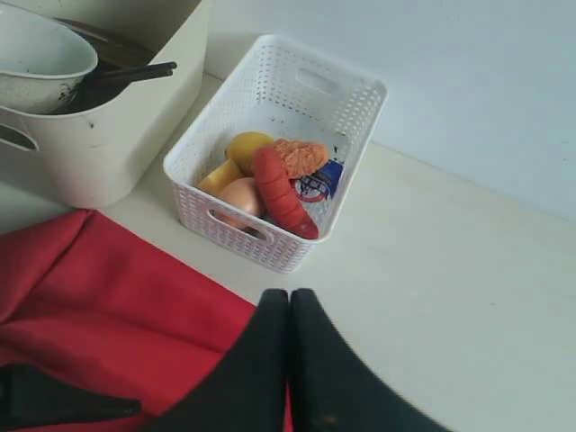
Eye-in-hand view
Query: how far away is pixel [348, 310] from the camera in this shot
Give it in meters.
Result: 0.411 m
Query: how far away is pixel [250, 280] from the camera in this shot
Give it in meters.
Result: 0.410 m
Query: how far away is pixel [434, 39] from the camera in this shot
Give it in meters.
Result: 0.410 m
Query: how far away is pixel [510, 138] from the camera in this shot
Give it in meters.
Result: 0.460 m
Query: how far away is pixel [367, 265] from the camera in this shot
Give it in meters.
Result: 0.439 m
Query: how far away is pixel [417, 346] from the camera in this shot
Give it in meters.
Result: 0.404 m
